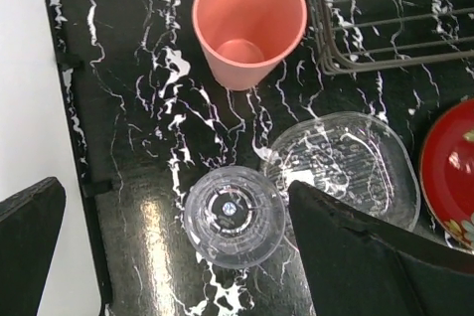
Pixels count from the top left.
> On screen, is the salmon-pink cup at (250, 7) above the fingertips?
Yes.
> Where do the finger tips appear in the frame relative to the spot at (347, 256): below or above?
Above.
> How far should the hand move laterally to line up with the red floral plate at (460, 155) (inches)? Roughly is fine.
11in to the right.
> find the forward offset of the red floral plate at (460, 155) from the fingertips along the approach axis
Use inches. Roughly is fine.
About 6in.
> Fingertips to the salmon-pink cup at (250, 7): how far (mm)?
About 262mm.
